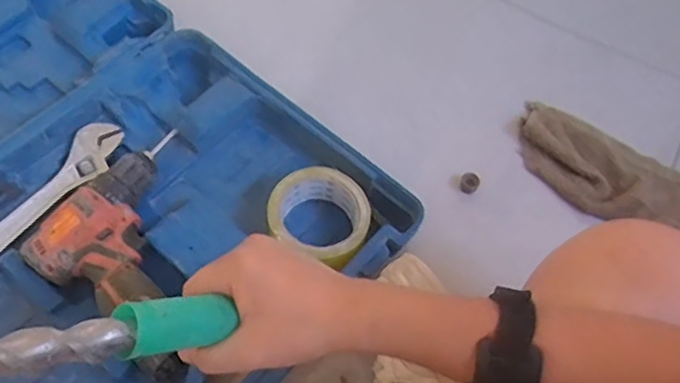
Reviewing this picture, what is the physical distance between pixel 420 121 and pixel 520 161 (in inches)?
4.92

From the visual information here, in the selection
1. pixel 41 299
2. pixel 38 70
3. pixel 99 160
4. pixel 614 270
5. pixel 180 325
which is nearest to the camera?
pixel 180 325

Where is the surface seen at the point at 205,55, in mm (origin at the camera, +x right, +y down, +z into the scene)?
(-158, -159, 711)

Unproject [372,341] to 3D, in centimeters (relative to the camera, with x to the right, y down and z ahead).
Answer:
(1.9, 8.6, 35.1)

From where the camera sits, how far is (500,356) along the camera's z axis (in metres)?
0.34

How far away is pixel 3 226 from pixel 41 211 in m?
0.04

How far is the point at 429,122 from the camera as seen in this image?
0.72 m

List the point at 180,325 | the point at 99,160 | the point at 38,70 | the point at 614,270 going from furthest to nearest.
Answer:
the point at 38,70 > the point at 99,160 > the point at 614,270 > the point at 180,325

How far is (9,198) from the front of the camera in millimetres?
613

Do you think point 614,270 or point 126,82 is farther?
point 126,82

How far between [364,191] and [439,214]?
0.370 ft

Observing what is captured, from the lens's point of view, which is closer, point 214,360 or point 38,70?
point 214,360

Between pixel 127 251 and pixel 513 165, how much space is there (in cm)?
43.1

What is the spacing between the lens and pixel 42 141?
0.63m

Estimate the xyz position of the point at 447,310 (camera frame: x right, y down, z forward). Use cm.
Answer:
(6.2, 6.9, 35.0)

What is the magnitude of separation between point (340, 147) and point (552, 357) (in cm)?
35.4

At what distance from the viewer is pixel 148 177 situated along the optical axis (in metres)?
0.62

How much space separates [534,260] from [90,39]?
57.6 cm

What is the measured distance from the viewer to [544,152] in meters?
0.71

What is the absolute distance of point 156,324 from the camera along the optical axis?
0.32m

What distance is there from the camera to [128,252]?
573 millimetres

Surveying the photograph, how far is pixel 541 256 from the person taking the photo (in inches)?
26.25

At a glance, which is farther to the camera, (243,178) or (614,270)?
(243,178)
